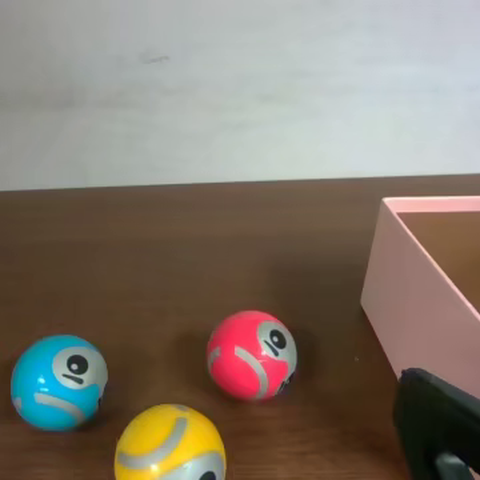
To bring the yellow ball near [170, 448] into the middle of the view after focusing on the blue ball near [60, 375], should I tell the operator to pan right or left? right
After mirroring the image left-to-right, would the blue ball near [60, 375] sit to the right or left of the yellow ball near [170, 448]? right
